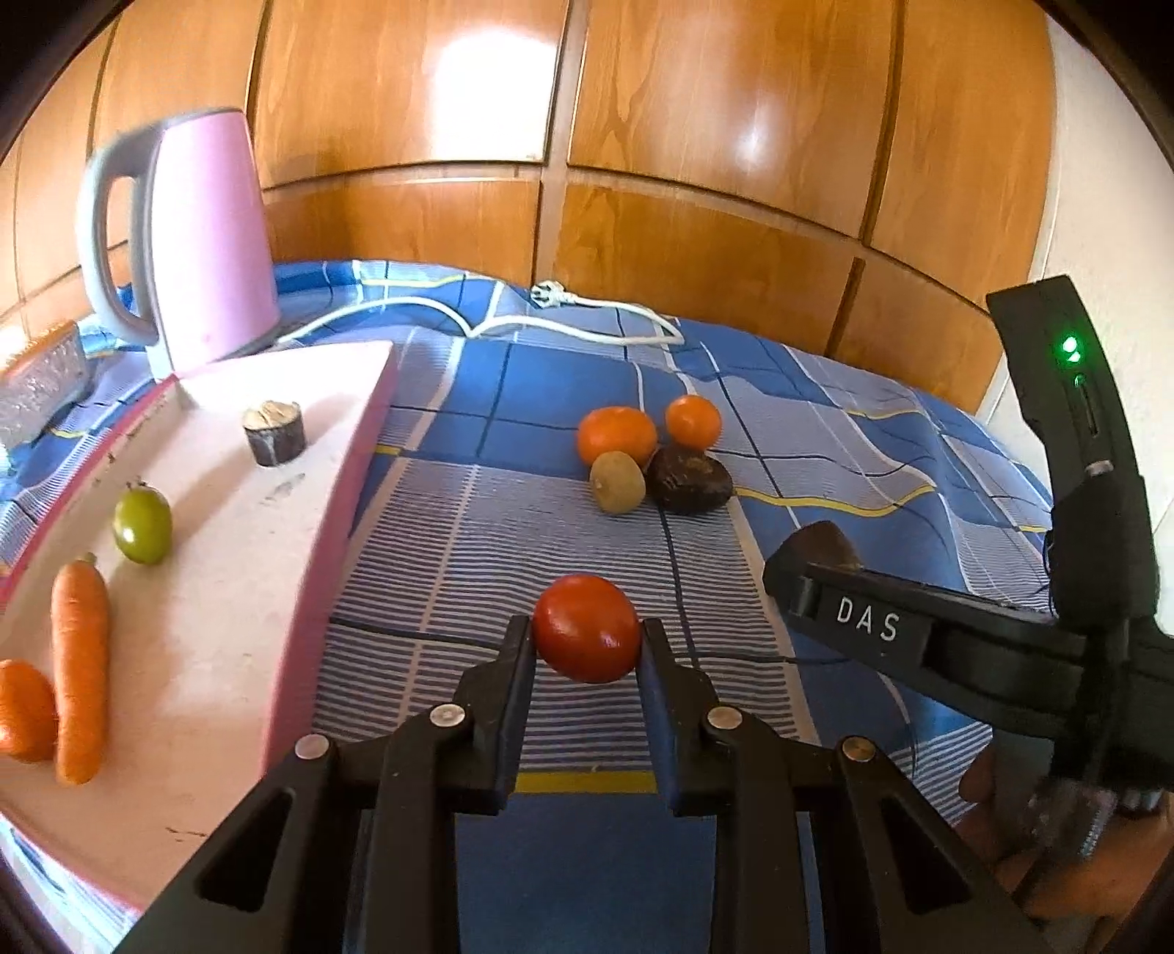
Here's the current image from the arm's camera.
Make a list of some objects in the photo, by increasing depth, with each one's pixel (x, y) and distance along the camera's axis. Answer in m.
- sushi roll: [274, 431], 0.185 m
- white power cord: [548, 293], 0.458 m

